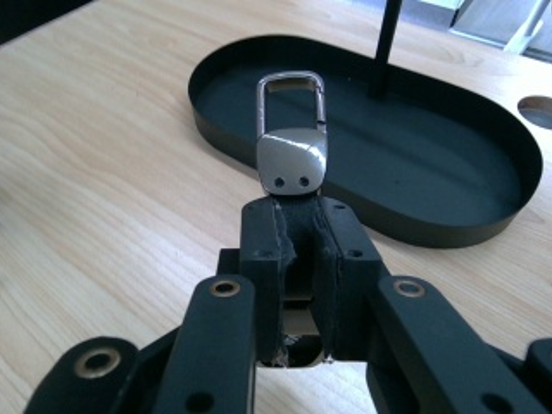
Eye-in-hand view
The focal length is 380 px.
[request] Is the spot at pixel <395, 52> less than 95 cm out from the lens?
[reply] yep
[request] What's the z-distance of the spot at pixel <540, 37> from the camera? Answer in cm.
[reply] 156.8 cm
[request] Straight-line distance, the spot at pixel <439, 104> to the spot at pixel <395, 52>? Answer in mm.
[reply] 109 mm
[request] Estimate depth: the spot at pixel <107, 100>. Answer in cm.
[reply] 36.8 cm
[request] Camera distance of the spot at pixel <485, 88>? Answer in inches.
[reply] 14.9 in
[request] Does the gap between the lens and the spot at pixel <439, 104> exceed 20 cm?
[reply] yep
